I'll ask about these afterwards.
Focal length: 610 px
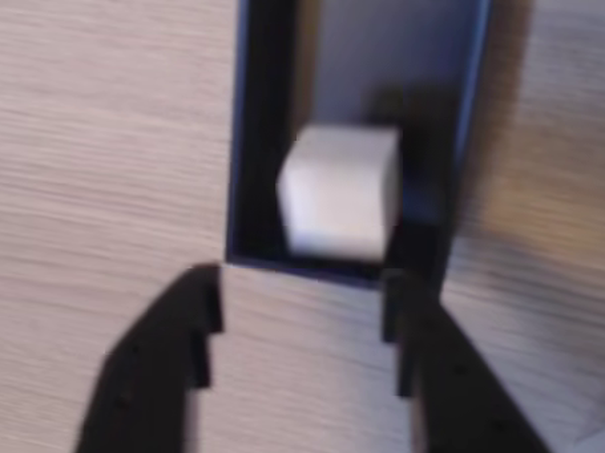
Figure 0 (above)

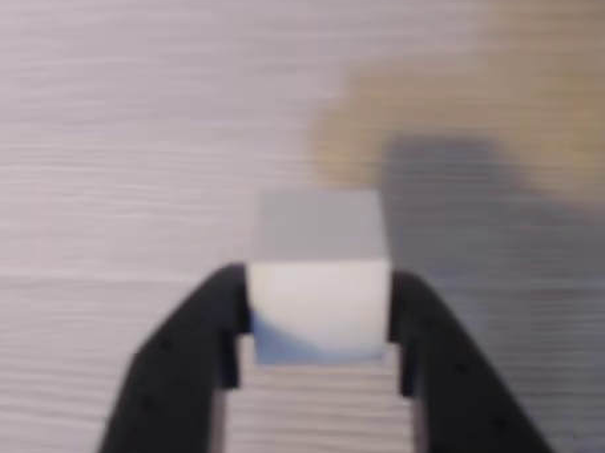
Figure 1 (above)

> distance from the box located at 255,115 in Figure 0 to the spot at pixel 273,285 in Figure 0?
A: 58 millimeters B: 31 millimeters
A
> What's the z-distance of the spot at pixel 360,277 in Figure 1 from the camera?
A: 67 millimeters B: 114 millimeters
B
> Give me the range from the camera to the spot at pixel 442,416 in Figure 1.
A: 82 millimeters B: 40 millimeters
A
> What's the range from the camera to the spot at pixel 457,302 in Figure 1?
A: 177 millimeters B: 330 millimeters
A
